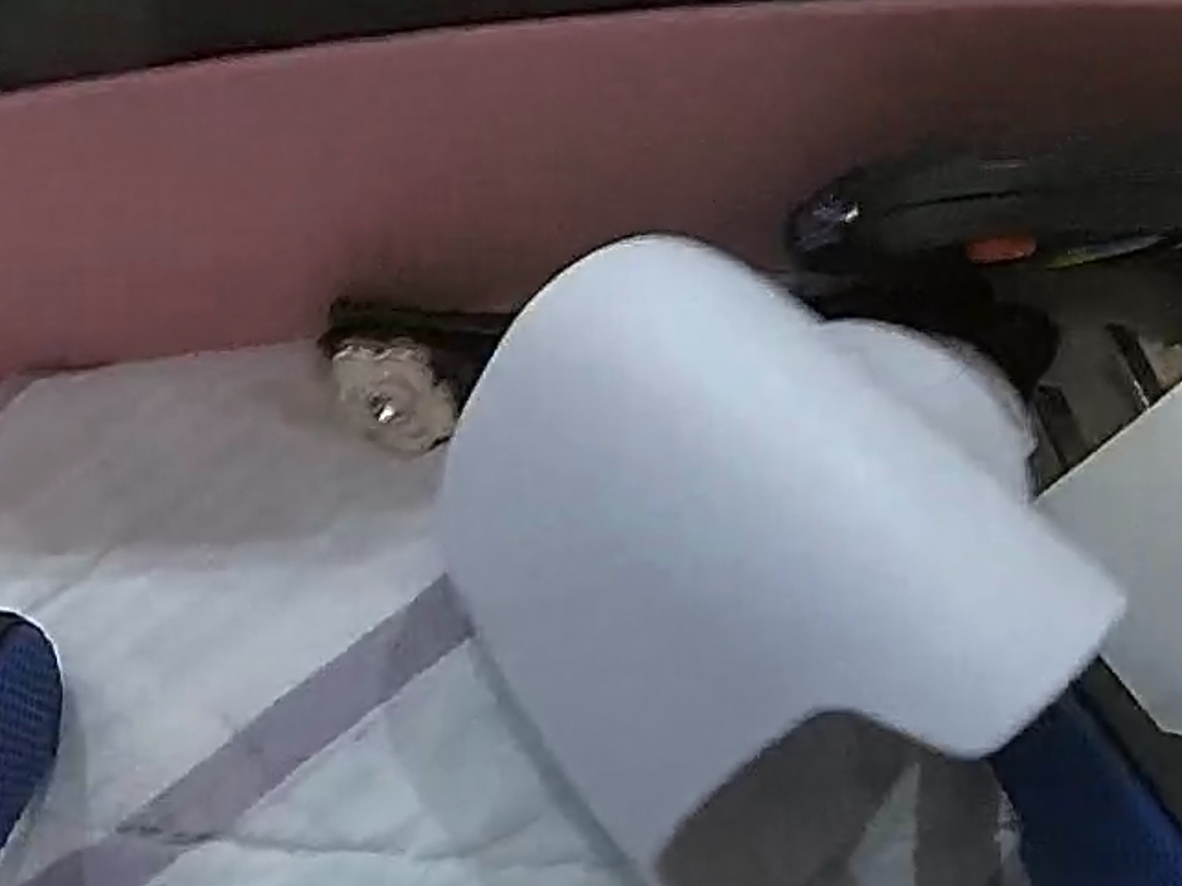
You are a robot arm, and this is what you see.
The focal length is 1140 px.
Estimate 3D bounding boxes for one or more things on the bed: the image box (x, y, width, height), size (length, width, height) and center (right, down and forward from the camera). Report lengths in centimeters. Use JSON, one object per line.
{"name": "white curved plastic object", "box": [438, 239, 683, 630], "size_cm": [4.9, 3.7, 4.5], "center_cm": [1.1, 1.4, 10.0]}

